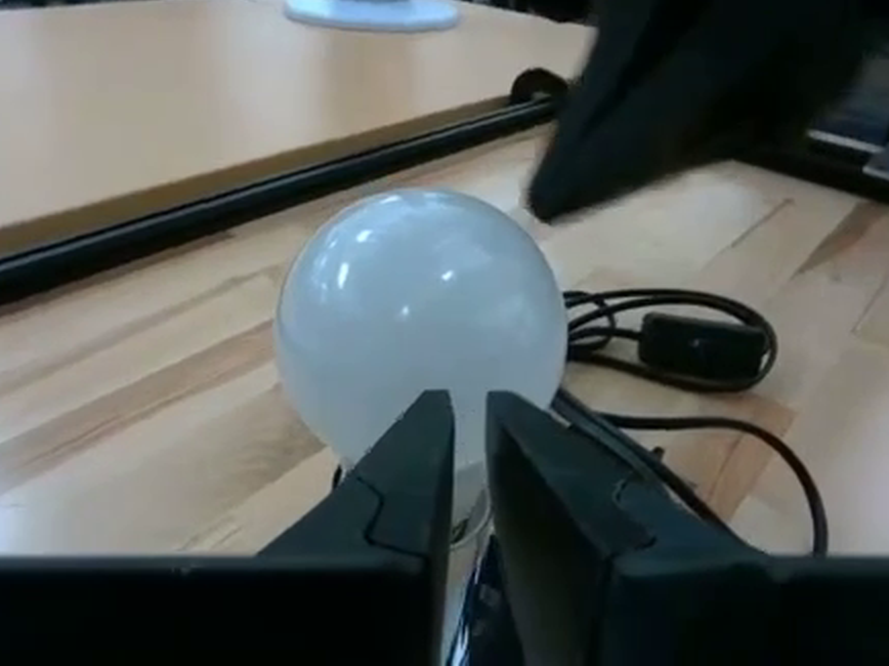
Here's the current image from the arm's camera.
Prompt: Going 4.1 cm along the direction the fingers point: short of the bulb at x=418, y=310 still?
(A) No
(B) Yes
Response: (A) No

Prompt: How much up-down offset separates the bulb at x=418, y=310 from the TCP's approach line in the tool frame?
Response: Up by 1.0 cm

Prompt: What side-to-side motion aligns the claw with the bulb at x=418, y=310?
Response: Left by 0.8 cm

